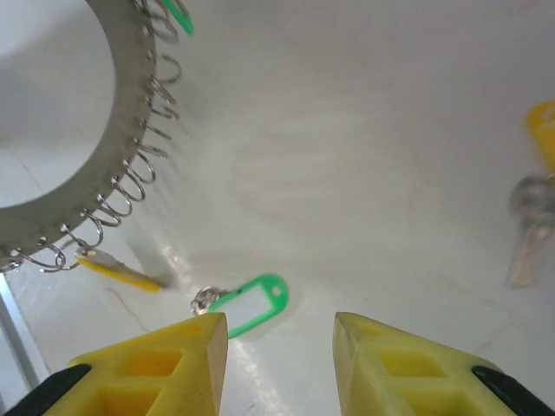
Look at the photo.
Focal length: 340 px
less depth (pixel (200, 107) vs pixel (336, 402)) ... Pixel (336, 402).
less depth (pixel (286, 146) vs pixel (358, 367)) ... Pixel (358, 367).
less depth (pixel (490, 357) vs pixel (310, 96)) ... Pixel (490, 357).
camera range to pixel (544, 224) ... 16 cm.
